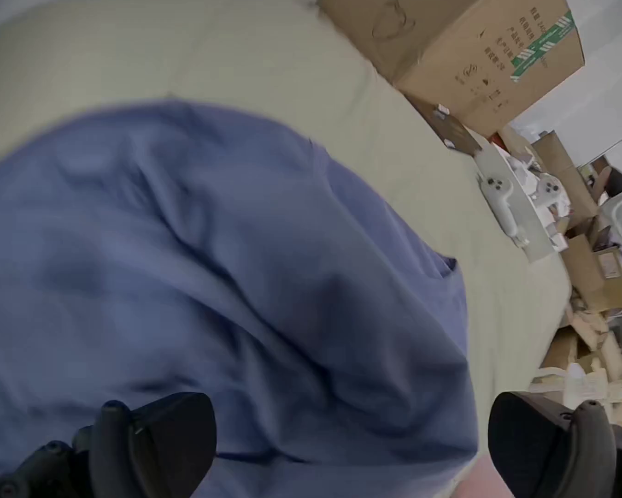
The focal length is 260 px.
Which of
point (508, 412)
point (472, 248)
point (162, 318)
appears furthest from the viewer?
point (472, 248)

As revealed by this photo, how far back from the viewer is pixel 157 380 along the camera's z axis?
0.115 m

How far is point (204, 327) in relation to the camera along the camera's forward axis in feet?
0.456

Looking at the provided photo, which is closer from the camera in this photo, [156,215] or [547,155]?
[156,215]

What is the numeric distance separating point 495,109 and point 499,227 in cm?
48.0

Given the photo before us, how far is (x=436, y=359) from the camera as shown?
0.403 feet

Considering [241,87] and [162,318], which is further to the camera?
[241,87]

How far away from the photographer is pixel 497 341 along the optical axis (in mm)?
250

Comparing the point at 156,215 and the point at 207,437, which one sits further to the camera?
the point at 156,215

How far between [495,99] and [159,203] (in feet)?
2.722

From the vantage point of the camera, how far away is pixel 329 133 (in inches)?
11.07

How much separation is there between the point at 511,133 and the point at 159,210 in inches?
47.22

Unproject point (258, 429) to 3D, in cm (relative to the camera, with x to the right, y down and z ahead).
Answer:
(-3.4, 10.0, 12.3)

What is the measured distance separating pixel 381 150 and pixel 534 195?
0.465 metres

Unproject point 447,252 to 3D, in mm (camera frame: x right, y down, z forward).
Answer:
(158, 2, 278)

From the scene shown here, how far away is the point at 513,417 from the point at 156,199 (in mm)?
210

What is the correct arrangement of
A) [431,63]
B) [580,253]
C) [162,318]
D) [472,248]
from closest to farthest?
[162,318], [472,248], [431,63], [580,253]

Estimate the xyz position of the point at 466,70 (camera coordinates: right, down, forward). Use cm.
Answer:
(33.6, -43.1, 44.7)

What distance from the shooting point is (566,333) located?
71.9 centimetres

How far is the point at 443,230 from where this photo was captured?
0.969ft

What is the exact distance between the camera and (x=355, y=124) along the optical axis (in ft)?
1.039

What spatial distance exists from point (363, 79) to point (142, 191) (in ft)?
1.411

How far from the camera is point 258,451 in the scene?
0.117m
